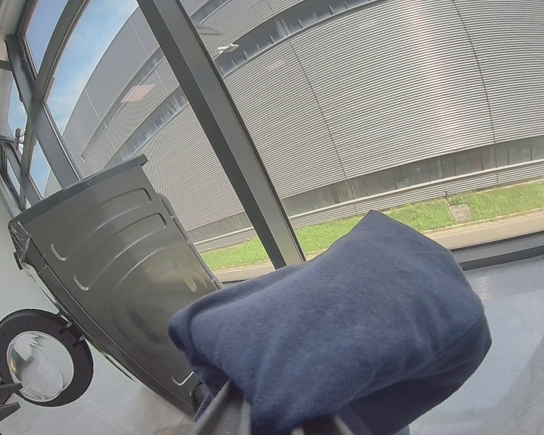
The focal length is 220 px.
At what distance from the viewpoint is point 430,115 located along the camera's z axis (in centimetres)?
62.0

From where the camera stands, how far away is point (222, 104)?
0.774 metres

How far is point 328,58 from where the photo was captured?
0.651 meters

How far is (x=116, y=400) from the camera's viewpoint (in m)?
0.755

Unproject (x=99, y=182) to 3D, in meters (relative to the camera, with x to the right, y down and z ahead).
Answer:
(-0.427, -0.100, 0.462)

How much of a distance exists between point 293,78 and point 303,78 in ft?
0.119

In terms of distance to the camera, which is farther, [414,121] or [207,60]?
[207,60]

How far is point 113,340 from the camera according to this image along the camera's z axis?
389 mm

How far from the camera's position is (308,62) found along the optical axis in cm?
67.7

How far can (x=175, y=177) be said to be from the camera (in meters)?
1.078

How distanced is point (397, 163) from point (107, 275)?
0.955 meters

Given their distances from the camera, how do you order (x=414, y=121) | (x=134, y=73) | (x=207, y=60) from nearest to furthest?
(x=414, y=121)
(x=207, y=60)
(x=134, y=73)

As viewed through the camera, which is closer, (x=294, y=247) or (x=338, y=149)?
(x=338, y=149)

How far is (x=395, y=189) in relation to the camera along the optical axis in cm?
79.2

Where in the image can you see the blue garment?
(341, 338)

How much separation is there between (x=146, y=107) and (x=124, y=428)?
4.997 feet

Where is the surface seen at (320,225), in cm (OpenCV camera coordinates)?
(21.7, 3.3, 97.1)

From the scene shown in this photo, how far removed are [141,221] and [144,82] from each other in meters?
0.776
